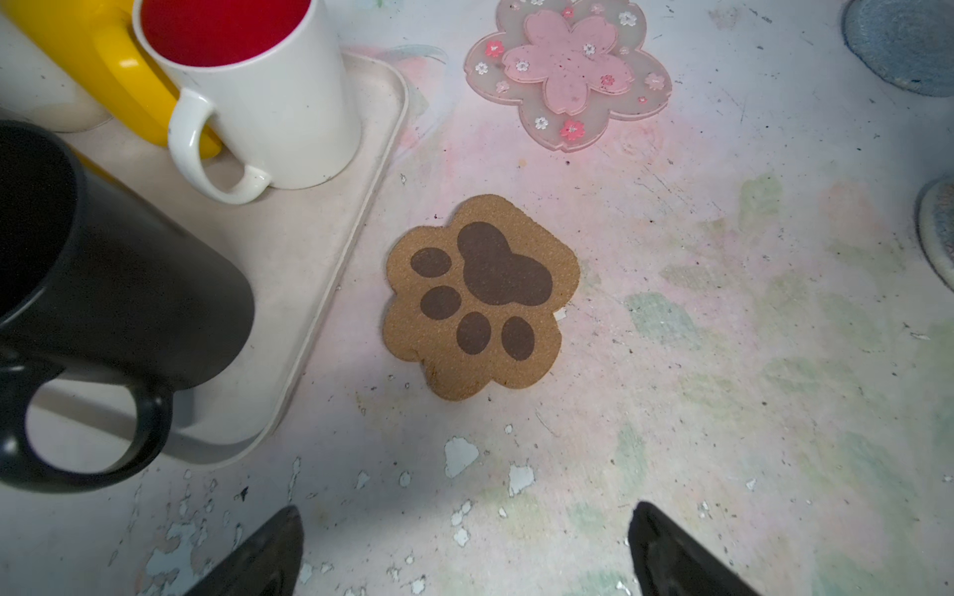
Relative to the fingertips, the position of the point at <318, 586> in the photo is lower.
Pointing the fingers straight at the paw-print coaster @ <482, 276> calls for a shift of 1.0 cm right and 1.4 cm up.
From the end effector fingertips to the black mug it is 14.4 cm.
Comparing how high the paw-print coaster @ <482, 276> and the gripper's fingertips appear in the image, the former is higher.
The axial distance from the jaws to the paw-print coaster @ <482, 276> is 13.8 cm.
